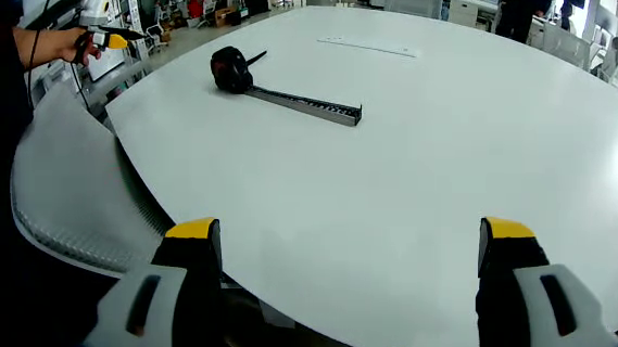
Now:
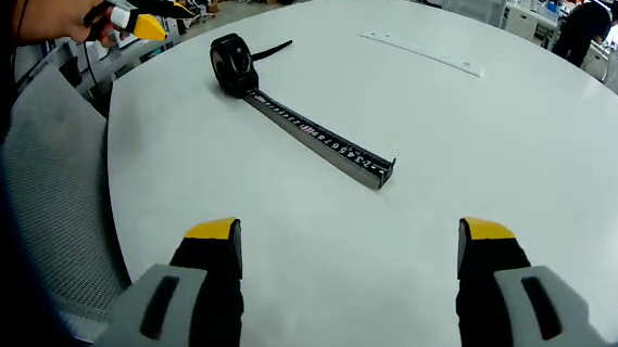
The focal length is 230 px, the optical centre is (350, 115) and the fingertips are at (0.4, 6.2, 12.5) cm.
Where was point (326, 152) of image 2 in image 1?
[315, 112]
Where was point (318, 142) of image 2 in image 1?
[309, 107]
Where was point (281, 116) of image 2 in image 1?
[280, 98]
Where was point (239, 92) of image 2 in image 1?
[239, 90]
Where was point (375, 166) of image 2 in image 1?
[349, 113]
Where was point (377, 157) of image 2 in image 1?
[350, 107]
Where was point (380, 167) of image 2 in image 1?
[352, 112]
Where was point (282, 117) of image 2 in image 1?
[281, 99]
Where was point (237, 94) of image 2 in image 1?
[237, 92]
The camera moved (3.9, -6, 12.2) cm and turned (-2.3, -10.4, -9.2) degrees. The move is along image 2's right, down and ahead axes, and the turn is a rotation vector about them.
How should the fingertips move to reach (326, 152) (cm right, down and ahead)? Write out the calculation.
Match in image 1: (315, 112)
Lens distortion: small
Corrected for the turn = (315, 112) rotated by (2.3, 10.4, 9.2) degrees = (358, 101)
Shift in y = 101 - 152 = -51 px
Pixels from centre = 101 - 115 = -14 px
Depth = (focal length * move down - pixels from centre * move ahead) / shift = (230 * (-6) - (-14) * 12.2) / (-51) = (-1380 - (-170.8)) / (-51) = -1209.2 / (-51) = 23.7 cm
Right of the camera = (x - centre x) * depth / focal length = (326 - 350) * 23.7 / 230 = -2.5 cm
Down from the camera = (y - centre y) * depth / focal length = (152 - 115) * 23.7 / 230 = 3.8 cm
Offset = (right, down, depth) - fingertips = (-2.5, 3.8, 23.7) - (0.4, 6.2, 12.5) = (-2.9, -2.4, 11.2) cm
Is that point where the fingertips would close? no
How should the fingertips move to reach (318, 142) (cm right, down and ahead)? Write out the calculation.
Match in image 1: (309, 107)
Lens distortion: small
Corrected for the turn = (309, 107) rotated by (2.3, 10.4, 9.2) degrees = (353, 95)
Shift in y = 95 - 142 = -47 px
Pixels from centre = 95 - 115 = -20 px
Depth = (focal length * move down - pixels from centre * move ahead) / shift = (230 * (-6) - (-20) * 12.2) / (-47) = (-1380 - (-244)) / (-47) = -1136 / (-47) = 24.2 cm
Right of the camera = (x - centre x) * depth / focal length = (318 - 350) * 24.2 / 230 = -3.4 cm
Down from the camera = (y - centre y) * depth / focal length = (142 - 115) * 24.2 / 230 = 2.8 cm
Offset = (right, down, depth) - fingertips = (-3.4, 2.8, 24.2) - (0.4, 6.2, 12.5) = (-3.8, -3.4, 11.7) cm
Is that point where the fingertips would close? no
